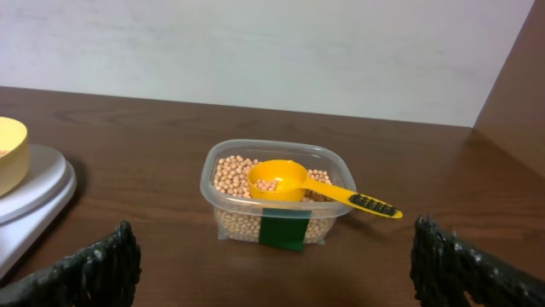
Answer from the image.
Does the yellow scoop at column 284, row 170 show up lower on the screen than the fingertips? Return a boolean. False.
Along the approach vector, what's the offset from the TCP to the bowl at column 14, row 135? About 19.0 cm.
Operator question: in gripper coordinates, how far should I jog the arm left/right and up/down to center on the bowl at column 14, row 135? It's 26.5 cm left and 3.0 cm down in the gripper's frame.
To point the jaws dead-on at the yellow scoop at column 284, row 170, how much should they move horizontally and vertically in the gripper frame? Shift 1.6 cm right and 8.4 cm down.
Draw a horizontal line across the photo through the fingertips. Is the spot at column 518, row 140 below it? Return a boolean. False.
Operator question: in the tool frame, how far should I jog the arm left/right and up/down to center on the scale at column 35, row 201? You'd move 23.9 cm left and 9.0 cm down.
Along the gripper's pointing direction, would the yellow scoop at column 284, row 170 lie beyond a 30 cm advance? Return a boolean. false
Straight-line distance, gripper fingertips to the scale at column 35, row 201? I'd put it at 30.1 cm.
